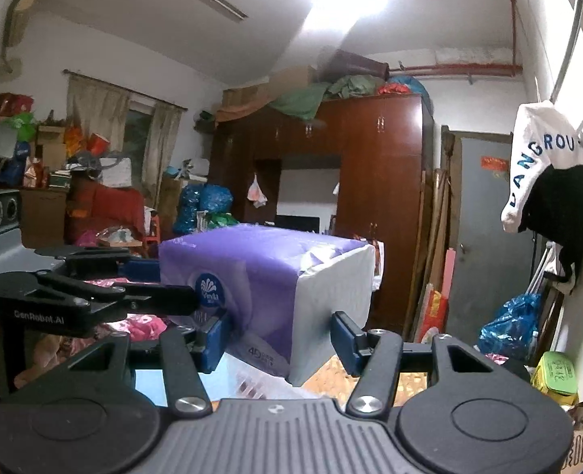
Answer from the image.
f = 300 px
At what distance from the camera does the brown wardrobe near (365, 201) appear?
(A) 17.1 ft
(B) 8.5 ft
B

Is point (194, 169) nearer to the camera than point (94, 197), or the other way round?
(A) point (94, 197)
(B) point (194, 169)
A

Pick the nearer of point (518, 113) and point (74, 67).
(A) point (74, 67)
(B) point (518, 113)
B

